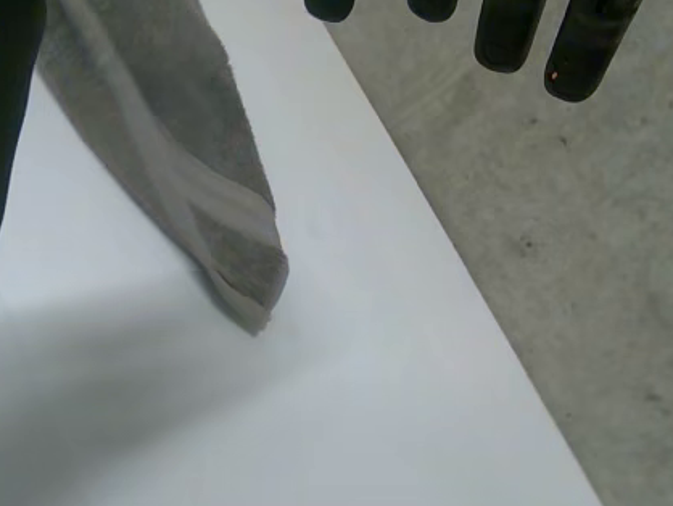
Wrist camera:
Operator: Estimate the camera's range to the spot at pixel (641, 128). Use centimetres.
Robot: 64.4
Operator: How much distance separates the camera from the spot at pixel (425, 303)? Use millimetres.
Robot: 639
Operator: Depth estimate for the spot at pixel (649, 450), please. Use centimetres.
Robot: 68.3
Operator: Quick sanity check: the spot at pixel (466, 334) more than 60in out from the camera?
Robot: no
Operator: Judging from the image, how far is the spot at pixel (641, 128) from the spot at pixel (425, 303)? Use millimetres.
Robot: 279
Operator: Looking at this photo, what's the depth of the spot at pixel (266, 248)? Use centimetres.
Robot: 46.3
